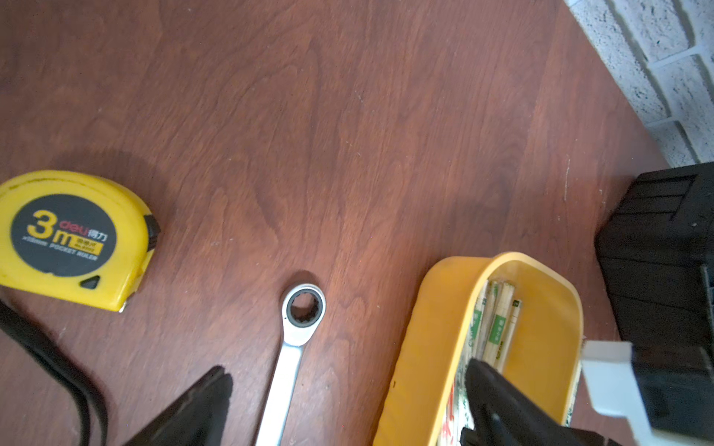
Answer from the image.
### Looking at the image, does the yellow tape measure at <69, 239> sit to the right of the end effector?
no

### Looking at the image, does the silver ratchet wrench at <293, 347> sit to the right of the end effector?
no

### would 0.023 m of forward travel leave the gripper short of the yellow tape measure at <69, 239>
yes

